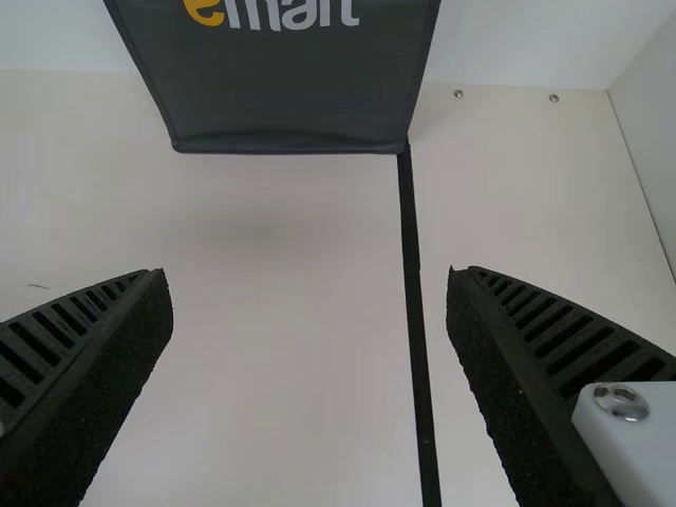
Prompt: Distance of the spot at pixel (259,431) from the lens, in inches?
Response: It's 15.4 in away.

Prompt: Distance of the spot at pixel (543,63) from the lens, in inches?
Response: It's 22.4 in away.

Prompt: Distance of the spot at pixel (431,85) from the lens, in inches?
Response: It's 23.5 in away.

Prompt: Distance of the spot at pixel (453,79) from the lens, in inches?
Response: It's 23.5 in away.

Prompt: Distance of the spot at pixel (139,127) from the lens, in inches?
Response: It's 21.3 in away.

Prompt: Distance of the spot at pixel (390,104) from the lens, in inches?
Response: It's 18.2 in away.

